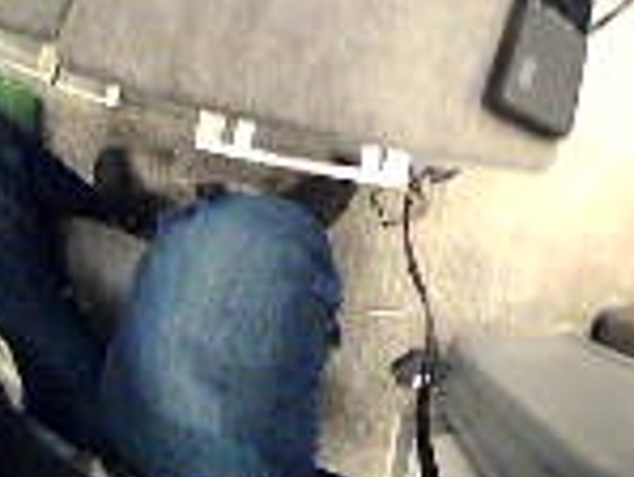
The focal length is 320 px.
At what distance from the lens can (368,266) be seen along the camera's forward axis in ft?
2.73

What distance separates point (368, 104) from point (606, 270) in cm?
115.2

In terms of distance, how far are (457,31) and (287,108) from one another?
130mm

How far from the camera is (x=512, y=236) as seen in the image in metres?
0.82

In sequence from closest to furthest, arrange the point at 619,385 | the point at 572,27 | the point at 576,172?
the point at 572,27, the point at 619,385, the point at 576,172

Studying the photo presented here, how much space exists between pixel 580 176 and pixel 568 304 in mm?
433

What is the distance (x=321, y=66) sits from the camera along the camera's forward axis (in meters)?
0.18

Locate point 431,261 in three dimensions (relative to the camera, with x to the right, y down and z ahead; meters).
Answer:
(0.292, 0.072, 0.840)

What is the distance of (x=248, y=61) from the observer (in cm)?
18.3

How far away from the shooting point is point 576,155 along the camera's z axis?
760mm

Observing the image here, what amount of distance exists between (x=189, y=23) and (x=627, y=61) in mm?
1392

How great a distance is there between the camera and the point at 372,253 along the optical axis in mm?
823

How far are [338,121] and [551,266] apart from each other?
951 mm

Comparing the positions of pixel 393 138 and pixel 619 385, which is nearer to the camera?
pixel 393 138

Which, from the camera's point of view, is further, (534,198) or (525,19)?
(534,198)

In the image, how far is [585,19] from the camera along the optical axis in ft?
0.48

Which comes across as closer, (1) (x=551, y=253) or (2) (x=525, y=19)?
(2) (x=525, y=19)

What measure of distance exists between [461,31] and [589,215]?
0.98 m

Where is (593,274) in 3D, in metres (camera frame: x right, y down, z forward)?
(0.871, 0.202, 0.842)

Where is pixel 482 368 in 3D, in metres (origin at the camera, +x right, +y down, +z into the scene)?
(0.347, 0.330, 0.704)

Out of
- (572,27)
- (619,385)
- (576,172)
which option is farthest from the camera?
(576,172)

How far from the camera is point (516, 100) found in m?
0.16

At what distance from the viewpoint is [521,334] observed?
2.894 feet
